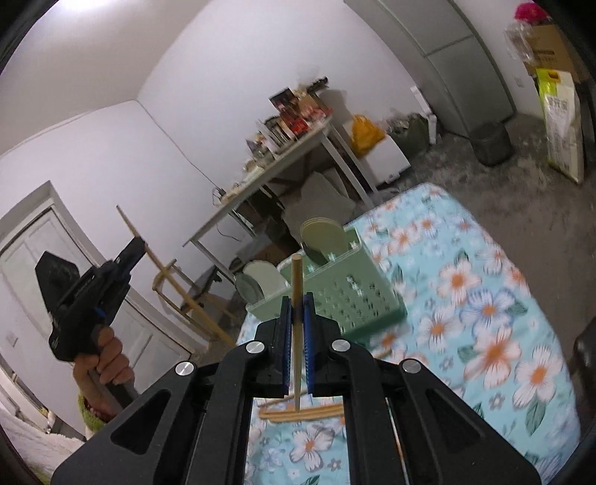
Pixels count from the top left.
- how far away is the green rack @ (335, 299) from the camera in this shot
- 11.2 inches
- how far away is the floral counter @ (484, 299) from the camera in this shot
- 8.0 inches
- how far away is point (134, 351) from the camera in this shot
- 55.9 inches
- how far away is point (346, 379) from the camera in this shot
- 2.7 inches
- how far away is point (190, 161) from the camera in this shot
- 99.5 inches
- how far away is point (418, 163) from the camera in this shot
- 64.2 inches
